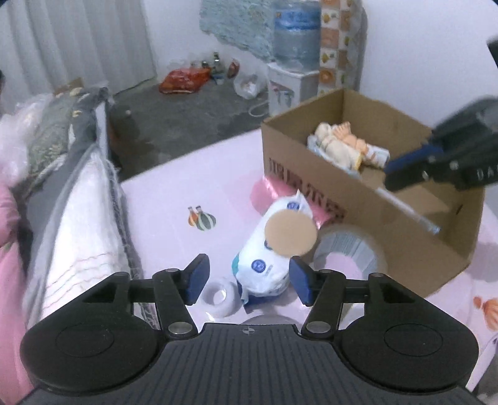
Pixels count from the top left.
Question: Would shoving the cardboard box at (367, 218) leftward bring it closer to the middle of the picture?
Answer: yes

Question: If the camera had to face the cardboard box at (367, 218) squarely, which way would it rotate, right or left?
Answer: right

